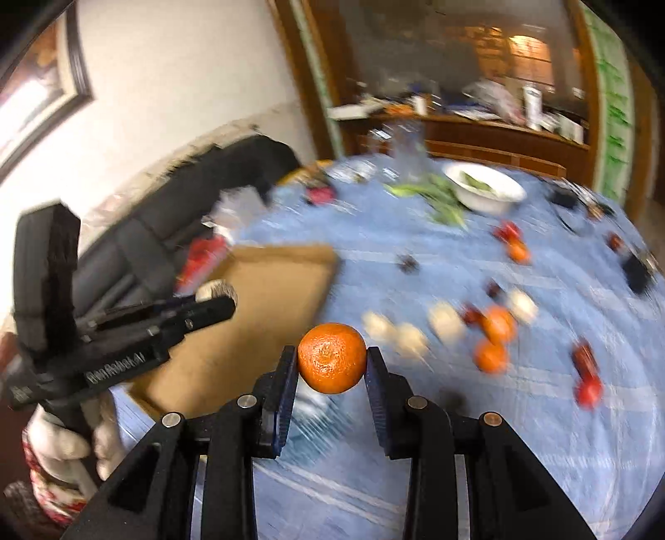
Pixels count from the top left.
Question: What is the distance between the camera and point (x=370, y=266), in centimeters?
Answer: 35.8 cm or so.

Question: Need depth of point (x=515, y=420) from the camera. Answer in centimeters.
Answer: About 16.1 cm.

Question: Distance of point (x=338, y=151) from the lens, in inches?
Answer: It's about 59.0 in away.

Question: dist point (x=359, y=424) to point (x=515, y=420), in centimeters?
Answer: I get 14.9 cm.

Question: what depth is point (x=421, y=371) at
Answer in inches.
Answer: Roughly 9.0 in from the viewpoint.

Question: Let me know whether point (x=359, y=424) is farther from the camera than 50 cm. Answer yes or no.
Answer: no

